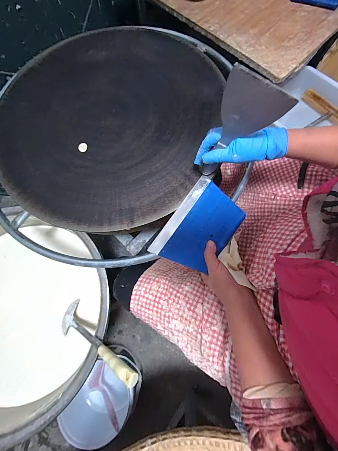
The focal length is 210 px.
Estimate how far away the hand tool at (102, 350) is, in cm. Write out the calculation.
Opposite edges: (67, 308), (132, 389)
True span across the view ≈ 24.7 cm
Span in the image = √((132 − 67)² + (389 − 308)²) = 104 px
Distance from the camera = focal length × true span / span in the image = 210 × 24.7 / 104 = 49.9 cm
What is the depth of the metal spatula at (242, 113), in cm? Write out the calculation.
Opposite edges: (264, 78), (206, 176)
True span across the view ≈ 19.6 cm
Span in the image = √((264 − 206)² + (176 − 78)²) = 114 px
Distance from the camera = focal length × true span / span in the image = 210 × 19.6 / 114 = 36.1 cm
